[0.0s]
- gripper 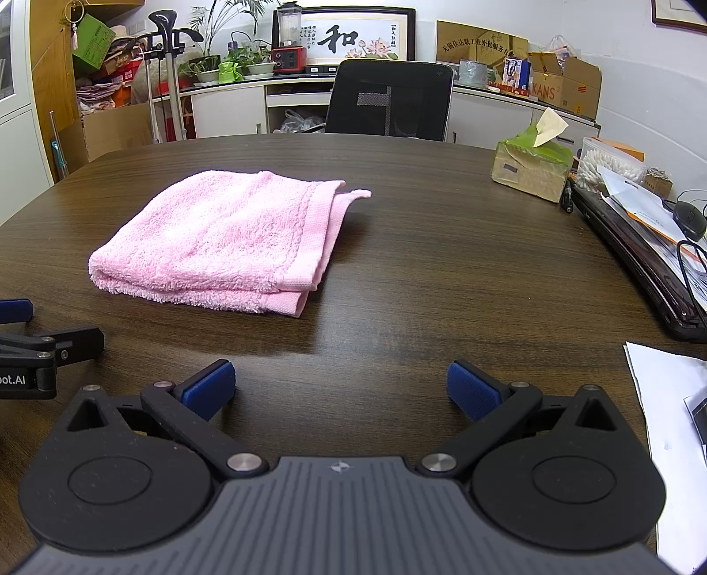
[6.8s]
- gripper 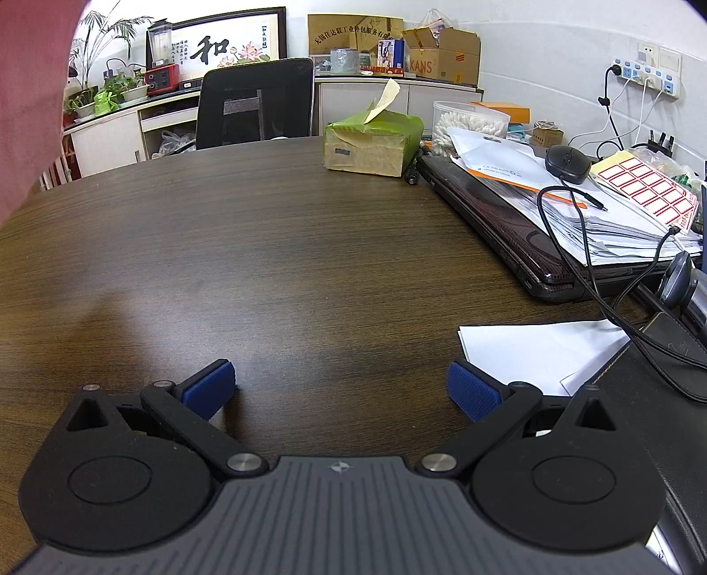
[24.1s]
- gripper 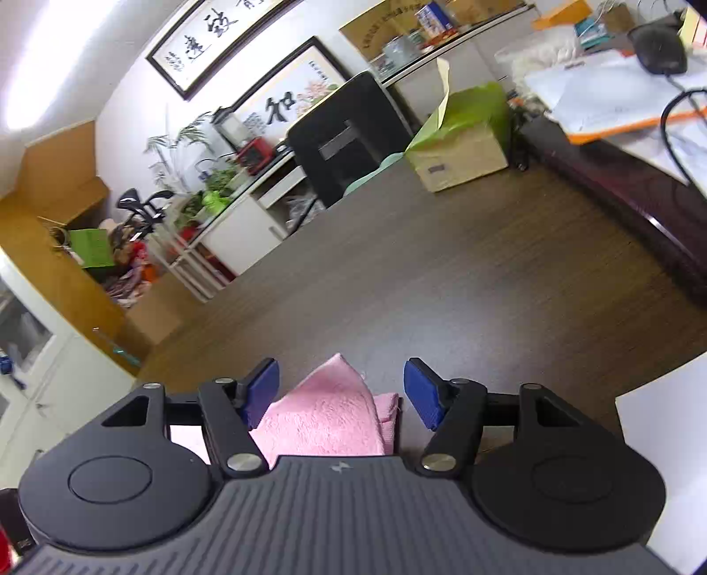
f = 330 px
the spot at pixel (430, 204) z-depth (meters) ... 0.276
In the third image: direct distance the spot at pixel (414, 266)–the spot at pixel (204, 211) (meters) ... 1.596
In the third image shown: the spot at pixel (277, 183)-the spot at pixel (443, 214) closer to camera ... spot at pixel (443, 214)
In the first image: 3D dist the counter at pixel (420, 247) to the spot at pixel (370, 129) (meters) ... 0.935
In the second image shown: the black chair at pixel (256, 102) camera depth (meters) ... 0.891
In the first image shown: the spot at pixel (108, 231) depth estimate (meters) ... 0.265
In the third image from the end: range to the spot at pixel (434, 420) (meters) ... 0.130
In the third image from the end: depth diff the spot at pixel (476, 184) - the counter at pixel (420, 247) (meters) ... 0.110
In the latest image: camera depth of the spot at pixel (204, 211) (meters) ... 1.568
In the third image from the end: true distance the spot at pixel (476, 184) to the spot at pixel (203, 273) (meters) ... 0.312
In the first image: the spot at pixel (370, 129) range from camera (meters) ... 1.017
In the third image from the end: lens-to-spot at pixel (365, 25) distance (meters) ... 1.394
